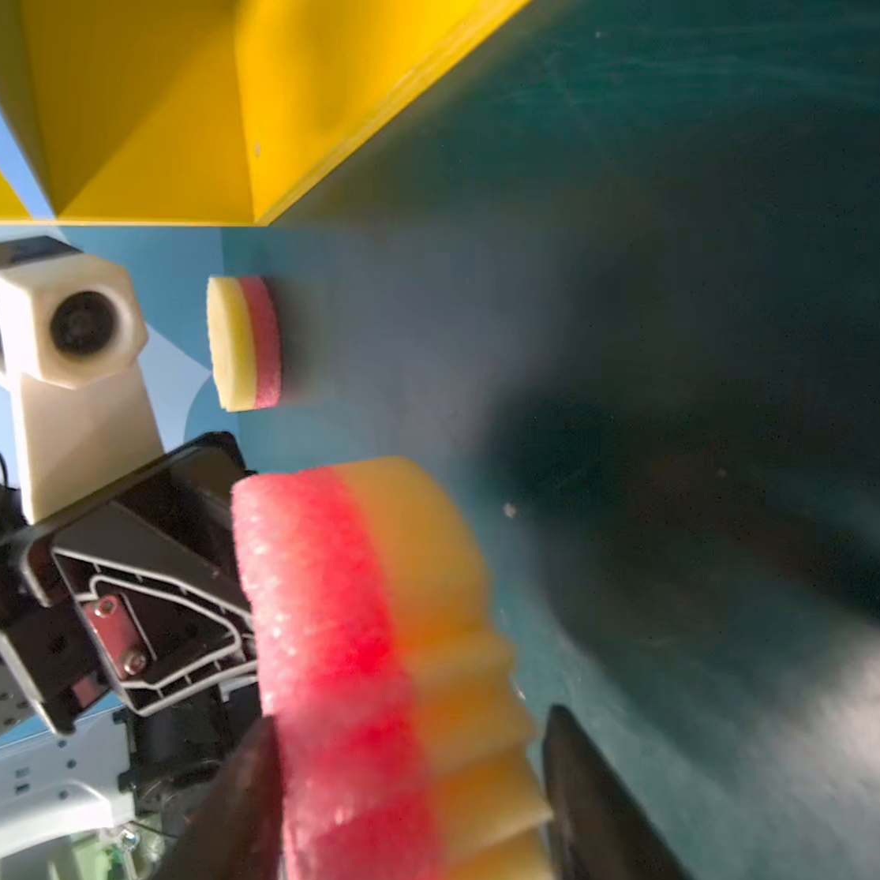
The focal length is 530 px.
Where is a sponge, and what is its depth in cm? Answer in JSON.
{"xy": [417, 810], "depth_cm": 8.6}
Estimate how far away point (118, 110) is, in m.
0.33
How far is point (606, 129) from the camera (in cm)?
12.5
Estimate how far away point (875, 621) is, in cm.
9.2
